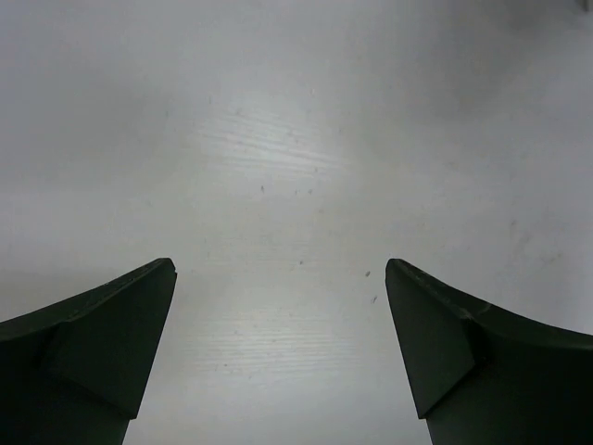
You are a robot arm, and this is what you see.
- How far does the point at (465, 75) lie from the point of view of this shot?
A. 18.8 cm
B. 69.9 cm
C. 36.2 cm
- C
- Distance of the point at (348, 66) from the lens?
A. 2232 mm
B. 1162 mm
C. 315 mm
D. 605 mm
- C
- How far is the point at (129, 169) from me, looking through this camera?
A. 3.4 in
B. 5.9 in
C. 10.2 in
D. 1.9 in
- C
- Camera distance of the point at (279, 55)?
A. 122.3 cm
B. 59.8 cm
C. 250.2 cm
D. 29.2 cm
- D
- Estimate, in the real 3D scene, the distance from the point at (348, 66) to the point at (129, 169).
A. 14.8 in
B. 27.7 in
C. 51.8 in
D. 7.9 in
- D
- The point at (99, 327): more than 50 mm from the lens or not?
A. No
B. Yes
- B
